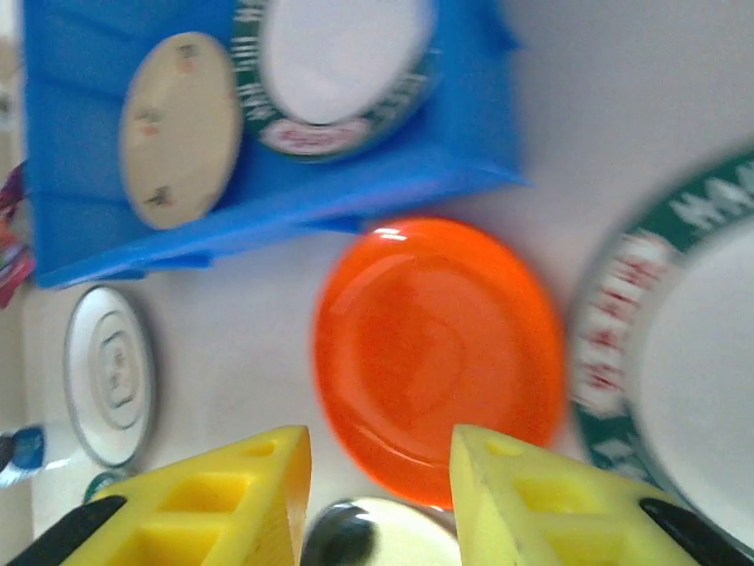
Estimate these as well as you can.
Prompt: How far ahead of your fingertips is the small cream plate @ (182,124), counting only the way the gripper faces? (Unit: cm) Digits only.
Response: 32.4

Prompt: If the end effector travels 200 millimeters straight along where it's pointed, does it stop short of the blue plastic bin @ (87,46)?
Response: yes

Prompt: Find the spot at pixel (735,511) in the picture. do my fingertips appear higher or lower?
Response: higher

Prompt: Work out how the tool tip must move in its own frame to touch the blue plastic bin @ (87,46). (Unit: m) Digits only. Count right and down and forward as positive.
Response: [-0.247, -0.077, 0.363]

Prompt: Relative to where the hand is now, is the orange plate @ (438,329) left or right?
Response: right

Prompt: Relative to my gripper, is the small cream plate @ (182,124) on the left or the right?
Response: left

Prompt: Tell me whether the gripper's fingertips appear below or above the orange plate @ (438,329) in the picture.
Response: below

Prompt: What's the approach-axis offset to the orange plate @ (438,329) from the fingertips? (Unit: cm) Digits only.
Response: 14.2

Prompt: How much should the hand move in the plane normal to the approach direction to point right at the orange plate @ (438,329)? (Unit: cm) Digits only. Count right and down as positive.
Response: [3.1, 6.1]

